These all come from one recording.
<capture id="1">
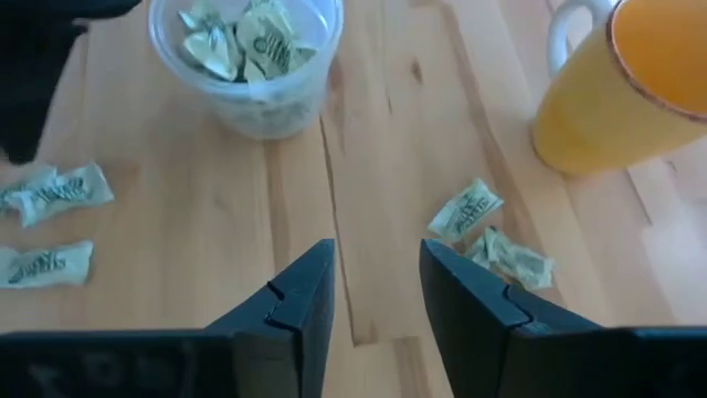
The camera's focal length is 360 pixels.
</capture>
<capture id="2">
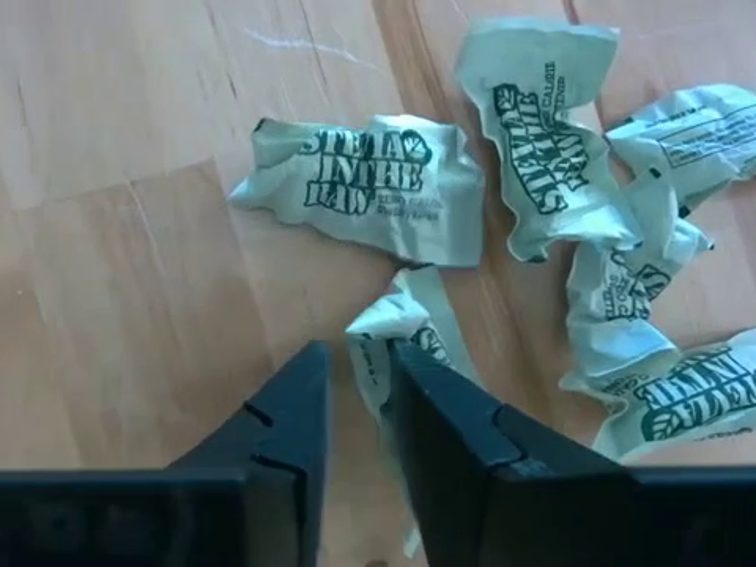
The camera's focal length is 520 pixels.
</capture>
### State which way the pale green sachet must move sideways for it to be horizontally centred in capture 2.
left

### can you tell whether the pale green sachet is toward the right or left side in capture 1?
left

